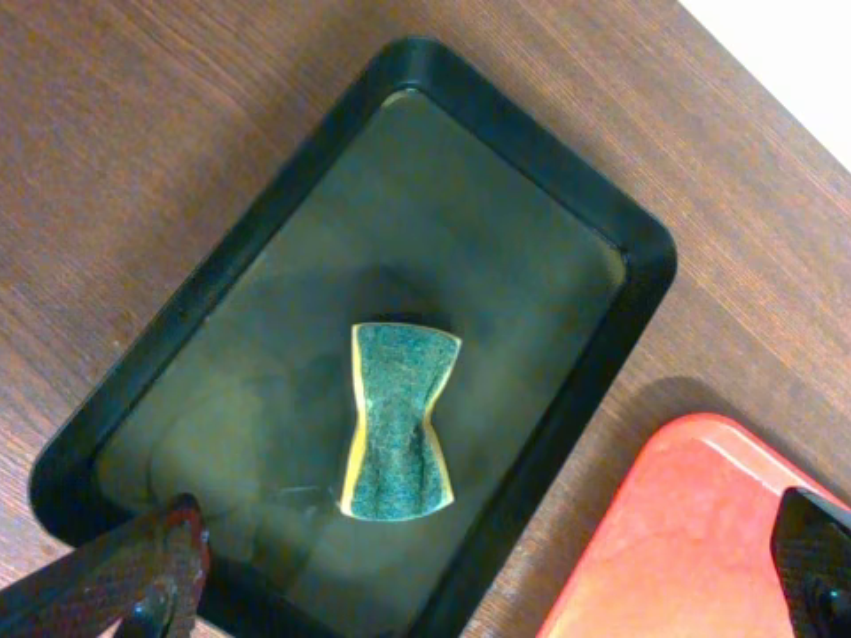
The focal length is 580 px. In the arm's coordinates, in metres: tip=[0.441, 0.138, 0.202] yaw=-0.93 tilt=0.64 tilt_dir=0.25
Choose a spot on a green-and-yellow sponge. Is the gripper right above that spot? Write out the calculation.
Green-and-yellow sponge: pixel (401, 422)
Going straight down, the gripper lands at: (384, 438)
Offset right in the image ≈ 0.008 m
Offset up in the image ≈ 0.008 m
Image right, in the arm's axes = (cos(yaw), sin(yaw)) = (cos(-0.93), sin(-0.93)) = (0.598, -0.802)
Image up, in the arm's axes = (-sin(yaw), cos(yaw)) = (0.802, 0.598)
Move = offset right · image right + offset up · image up = 0.008 · (0.598, -0.802) + 0.008 · (0.802, 0.598) = (0.011, -0.002) m
Goal = tip + move = (0.441, 0.138) + (0.011, -0.002) = (0.452, 0.136) m
Distance to move = √(0.011² + (-0.002)²) = 0.011 m
Lined up (within 0.02 m)? 0.011 < 0.02, so yes
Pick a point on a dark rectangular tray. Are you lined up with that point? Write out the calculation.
Dark rectangular tray: pixel (511, 233)
Going straight down, the gripper lands at: (384, 438)
Offset right in the image ≈ 0.071 m
Offset up in the image ≈ 0.112 m
Image right, in the arm's axes = (cos(yaw), sin(yaw)) = (cos(-0.93), sin(-0.93)) = (0.598, -0.802)
Image up, in the arm's axes = (-sin(yaw), cos(yaw)) = (0.802, 0.598)
Move = offset right · image right + offset up · image up = 0.071 · (0.598, -0.802) + 0.112 · (0.802, 0.598) = (0.132, 0.010) m
Goal = tip + move = (0.441, 0.138) + (0.132, 0.010) = (0.573, 0.148) m
Distance to move = √(0.132² + 0.010²) = 0.132 m
Lined up (within 0.02 m)? 0.132 ≥ 0.02, so no
